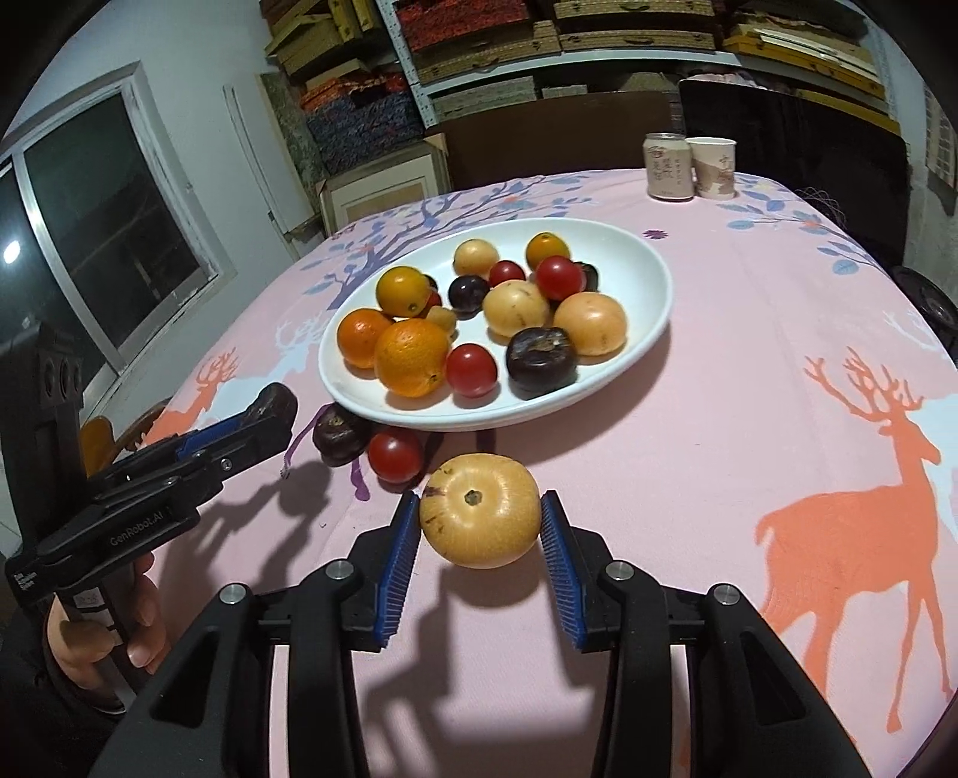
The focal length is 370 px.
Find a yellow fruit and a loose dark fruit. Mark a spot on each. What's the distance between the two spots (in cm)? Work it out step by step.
Yellow fruit: at (479, 509), depth ≈ 11.1 cm
Loose dark fruit: at (340, 432), depth ≈ 21.3 cm
Offset across the image ≈ 8.7 cm
Depth offset = 21.3 - 11.1 = 10.2 cm
Distance = sqrt(offset across the image^2 + depth offset^2) = sqrt(8.7^2 + 10.2^2) = 13.4 cm
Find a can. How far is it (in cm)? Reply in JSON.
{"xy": [669, 165], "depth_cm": 34.3}
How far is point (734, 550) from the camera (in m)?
0.121
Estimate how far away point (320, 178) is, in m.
1.395
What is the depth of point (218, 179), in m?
0.958
